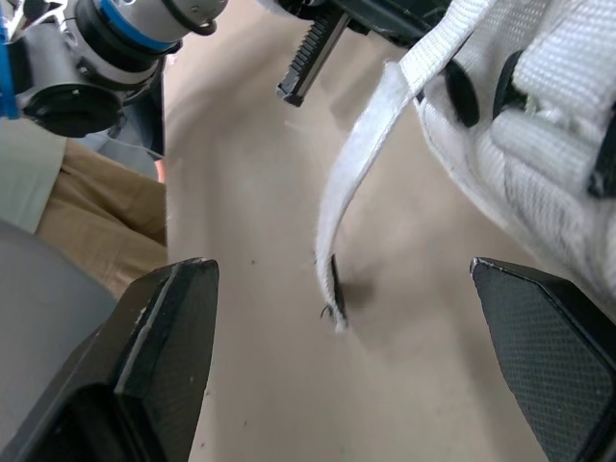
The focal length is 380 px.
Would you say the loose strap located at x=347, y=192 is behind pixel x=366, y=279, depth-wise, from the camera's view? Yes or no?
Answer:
No.
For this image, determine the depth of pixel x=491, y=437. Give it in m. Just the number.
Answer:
0.102
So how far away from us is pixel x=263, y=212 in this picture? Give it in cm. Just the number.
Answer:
20.7
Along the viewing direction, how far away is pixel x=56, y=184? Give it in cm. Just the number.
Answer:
74.0
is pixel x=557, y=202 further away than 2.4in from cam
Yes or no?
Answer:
Yes.
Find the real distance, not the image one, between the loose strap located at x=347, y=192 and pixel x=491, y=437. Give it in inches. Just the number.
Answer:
3.1
